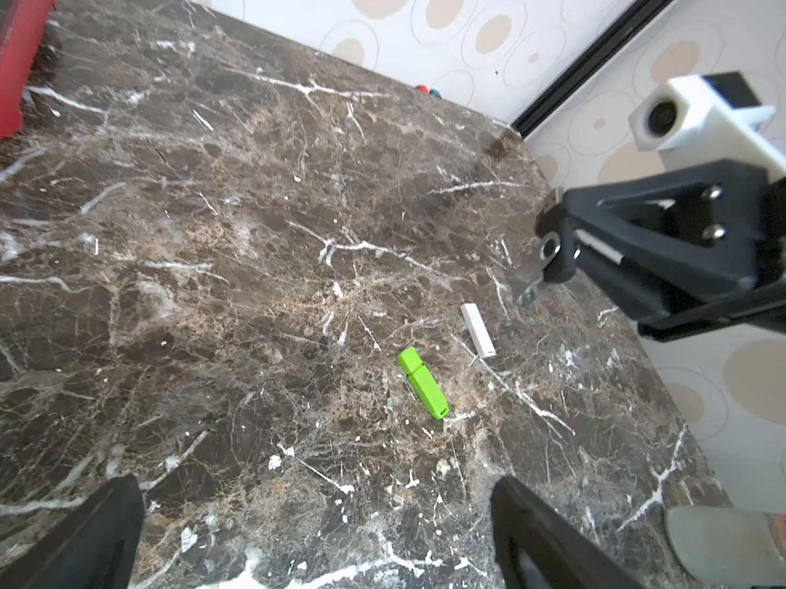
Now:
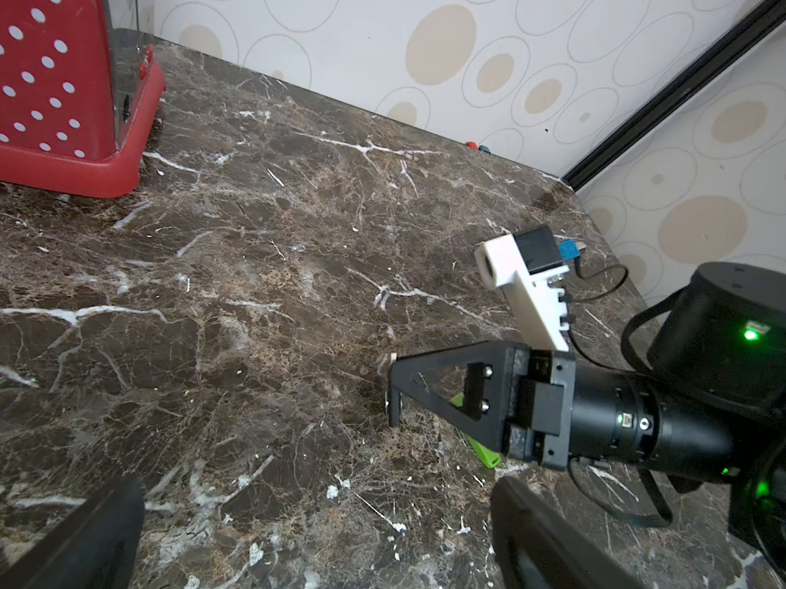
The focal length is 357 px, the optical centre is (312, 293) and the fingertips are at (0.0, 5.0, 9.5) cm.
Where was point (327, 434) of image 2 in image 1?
[268, 402]
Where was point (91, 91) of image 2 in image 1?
out of view
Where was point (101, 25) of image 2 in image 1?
out of view
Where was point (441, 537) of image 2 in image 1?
[390, 493]
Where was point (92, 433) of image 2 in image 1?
out of view
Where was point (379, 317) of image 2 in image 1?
[324, 274]
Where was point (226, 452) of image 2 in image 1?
[150, 434]
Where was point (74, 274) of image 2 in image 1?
out of view
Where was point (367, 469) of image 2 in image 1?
[312, 434]
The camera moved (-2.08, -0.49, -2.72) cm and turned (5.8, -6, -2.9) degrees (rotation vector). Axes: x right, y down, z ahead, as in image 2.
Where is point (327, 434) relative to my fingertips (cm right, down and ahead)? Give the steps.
In image 1: (268, 402)
Lens distortion: small
Corrected for the turn = (268, 402) rotated by (-5.8, 6, 2.9) degrees = (298, 440)
Parallax in x = 298 - 327 = -29 px
Pixels from centre = 298 - 312 = -14 px
Depth = (focal length * move right - pixels from centre * move ahead) / parallax = (357 * (-2.08) - (-14) * (-2.72)) / (-29) = (-742.56 - 38.08) / (-29) = -780.64 / (-29) = 26.9 cm
Right of the camera ~ 1.1 cm
Down from the camera ~ 9.9 cm
Offset = (right, down, depth) - fingertips = (1.1, 9.9, 26.9) - (0.0, 5.0, 9.5) = (1.1, 4.9, 17.4) cm
Between the fingers? no
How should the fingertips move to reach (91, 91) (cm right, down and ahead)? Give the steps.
In image 1: out of view, so can't triangulate
Depth by eye ~ 22.8 cm
Right of the camera ~ -14.1 cm
Down from the camera ~ -12.2 cm
Offset = (right, down, depth) - fingertips = (-14.1, -12.2, 22.8) - (0.0, 5.0, 9.5) = (-14.1, -17.2, 13.3) cm
Between the fingers? no
